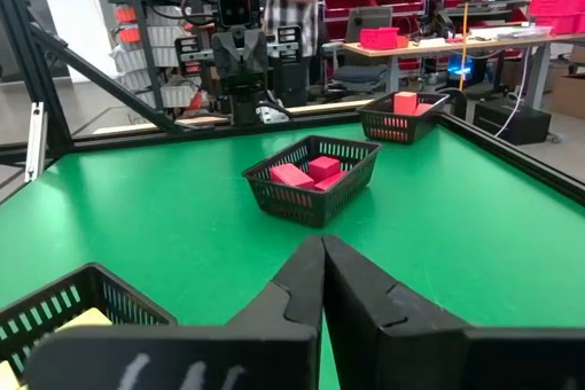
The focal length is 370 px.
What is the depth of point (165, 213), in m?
0.464
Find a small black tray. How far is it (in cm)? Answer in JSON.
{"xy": [309, 207], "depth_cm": 39.1}
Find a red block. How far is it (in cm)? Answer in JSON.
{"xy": [288, 176], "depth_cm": 42.2}
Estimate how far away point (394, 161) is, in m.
0.559
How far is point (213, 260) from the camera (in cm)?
36.6
